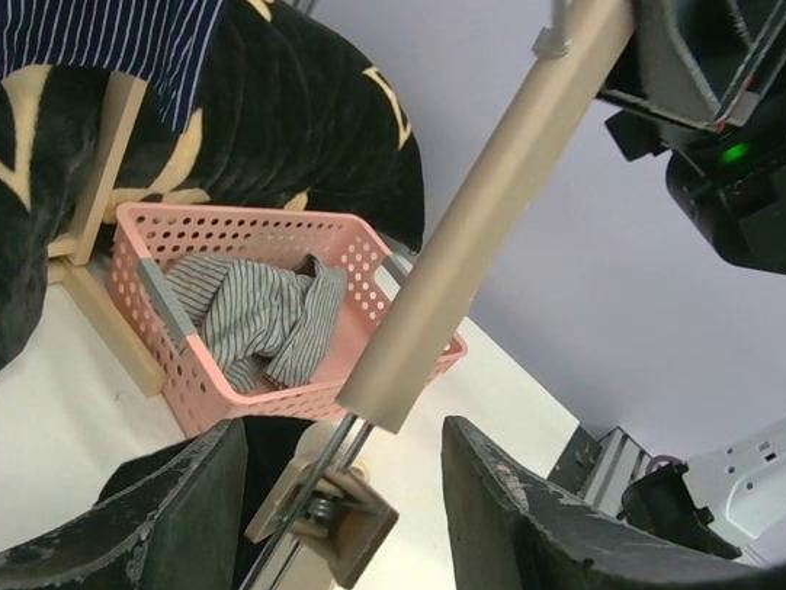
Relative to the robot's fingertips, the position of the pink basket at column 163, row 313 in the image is higher.
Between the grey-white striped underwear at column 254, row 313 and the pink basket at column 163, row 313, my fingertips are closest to the pink basket.
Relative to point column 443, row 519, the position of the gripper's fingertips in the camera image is higher.
